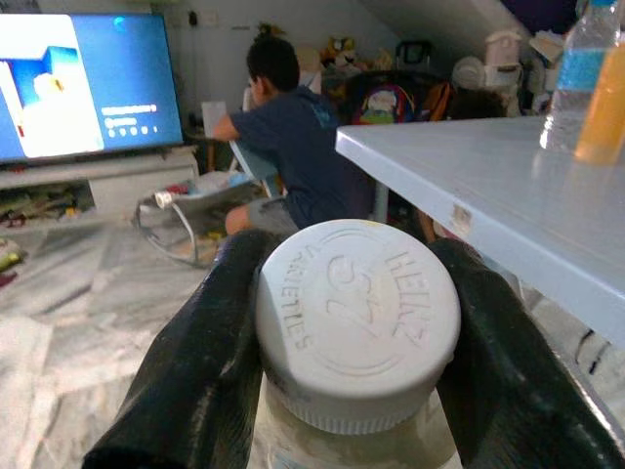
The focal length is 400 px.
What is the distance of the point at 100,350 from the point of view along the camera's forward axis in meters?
1.283

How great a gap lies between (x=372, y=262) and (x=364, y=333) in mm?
14

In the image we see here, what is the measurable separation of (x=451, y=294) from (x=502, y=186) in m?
0.500

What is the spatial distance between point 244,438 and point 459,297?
44mm

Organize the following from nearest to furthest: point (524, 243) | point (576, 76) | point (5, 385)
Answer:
point (524, 243), point (576, 76), point (5, 385)

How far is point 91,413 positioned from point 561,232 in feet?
3.925

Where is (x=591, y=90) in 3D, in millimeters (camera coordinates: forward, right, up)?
(559, 406, 206)

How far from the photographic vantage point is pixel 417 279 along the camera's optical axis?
71mm

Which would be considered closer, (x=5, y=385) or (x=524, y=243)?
(x=524, y=243)

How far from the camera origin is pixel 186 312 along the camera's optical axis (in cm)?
6.4

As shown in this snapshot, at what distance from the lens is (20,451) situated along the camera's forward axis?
3.212 feet

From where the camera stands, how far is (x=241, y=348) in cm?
6.0

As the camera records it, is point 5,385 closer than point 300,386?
No

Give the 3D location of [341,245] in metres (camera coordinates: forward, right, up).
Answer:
(0.075, 0.006, -0.003)

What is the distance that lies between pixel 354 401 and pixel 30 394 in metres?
1.419

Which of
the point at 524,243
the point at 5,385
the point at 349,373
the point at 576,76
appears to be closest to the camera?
the point at 349,373

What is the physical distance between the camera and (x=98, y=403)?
1097 millimetres

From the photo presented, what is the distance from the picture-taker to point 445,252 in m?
0.080

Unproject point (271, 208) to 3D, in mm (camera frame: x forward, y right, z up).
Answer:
(1385, -137, 85)

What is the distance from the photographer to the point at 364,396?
0.197 feet

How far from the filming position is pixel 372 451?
0.084 m

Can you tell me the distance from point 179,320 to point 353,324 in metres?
0.028
